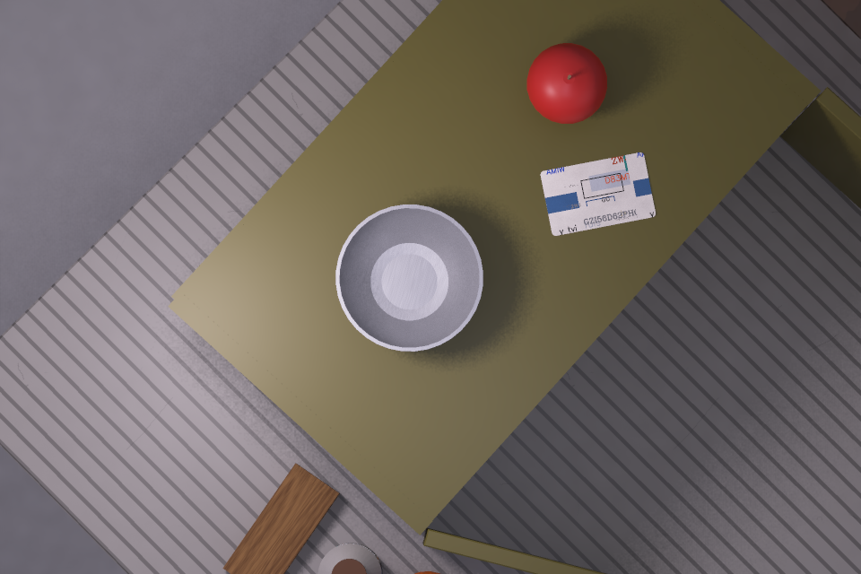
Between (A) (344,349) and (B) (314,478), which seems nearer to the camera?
(A) (344,349)

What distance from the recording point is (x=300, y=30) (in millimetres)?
3550

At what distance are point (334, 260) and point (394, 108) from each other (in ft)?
0.438

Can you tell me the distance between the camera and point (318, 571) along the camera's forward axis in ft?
8.550

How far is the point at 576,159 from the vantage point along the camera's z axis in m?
2.471

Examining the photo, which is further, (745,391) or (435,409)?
(745,391)

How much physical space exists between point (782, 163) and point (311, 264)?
49.4 cm

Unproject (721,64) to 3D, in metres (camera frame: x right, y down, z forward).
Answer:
(0.238, -0.182, 2.477)

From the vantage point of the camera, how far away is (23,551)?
3.503m

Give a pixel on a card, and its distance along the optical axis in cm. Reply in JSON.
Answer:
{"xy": [597, 194], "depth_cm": 246.8}

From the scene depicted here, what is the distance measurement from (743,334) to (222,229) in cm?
47.5

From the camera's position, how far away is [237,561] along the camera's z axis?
265.7 cm

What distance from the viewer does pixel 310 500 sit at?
2662mm

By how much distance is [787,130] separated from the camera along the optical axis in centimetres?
267.3

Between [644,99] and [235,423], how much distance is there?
1.631 ft

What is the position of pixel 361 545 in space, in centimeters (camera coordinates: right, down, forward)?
(-5.9, 22.3, 262.0)

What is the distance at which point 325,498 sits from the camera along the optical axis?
266.2cm
